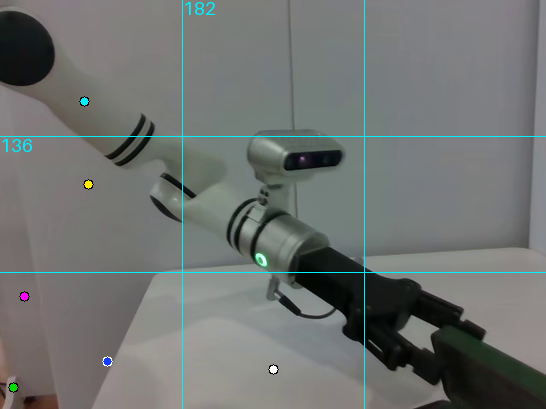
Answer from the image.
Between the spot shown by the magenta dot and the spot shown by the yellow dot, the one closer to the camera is the spot shown by the yellow dot.
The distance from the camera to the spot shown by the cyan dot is 42.7 cm.
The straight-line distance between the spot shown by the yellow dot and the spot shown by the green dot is 113.6 cm.
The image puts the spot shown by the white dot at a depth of 49.4 cm.
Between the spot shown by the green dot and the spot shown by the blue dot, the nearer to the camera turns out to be the spot shown by the blue dot.
